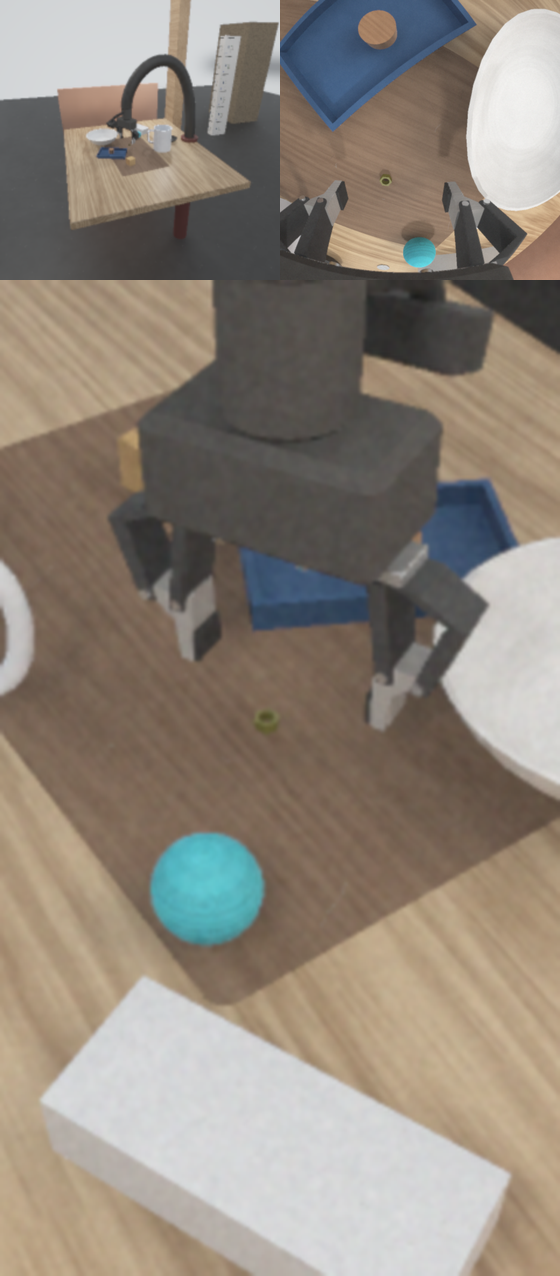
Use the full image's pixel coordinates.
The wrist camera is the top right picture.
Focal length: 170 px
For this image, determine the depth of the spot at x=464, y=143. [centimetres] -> The camera is 14.2 centimetres from the spot at x=464, y=143.
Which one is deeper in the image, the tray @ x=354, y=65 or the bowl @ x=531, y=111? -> the bowl
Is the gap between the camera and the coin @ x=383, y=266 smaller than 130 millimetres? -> no
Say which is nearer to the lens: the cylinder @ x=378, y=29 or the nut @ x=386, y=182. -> The cylinder is the nearer one.
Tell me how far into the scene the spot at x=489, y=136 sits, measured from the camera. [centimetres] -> Somewhere near 13.2 centimetres.
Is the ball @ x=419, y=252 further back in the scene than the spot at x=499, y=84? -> yes
